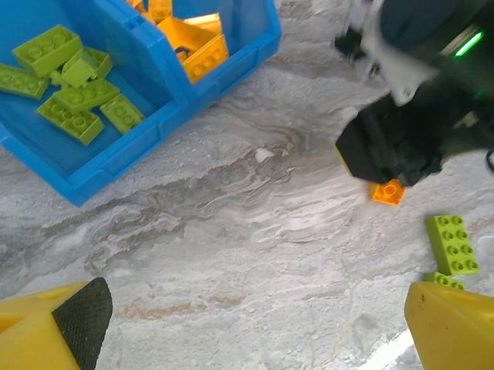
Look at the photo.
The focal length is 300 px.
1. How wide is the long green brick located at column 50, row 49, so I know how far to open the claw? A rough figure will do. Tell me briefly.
Looks like 4 cm.
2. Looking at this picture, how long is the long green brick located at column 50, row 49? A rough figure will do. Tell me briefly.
Approximately 7 cm.
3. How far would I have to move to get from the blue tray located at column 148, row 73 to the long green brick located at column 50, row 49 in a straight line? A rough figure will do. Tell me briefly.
13 cm
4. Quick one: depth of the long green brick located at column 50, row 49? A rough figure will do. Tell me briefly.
Depth: 34 cm.
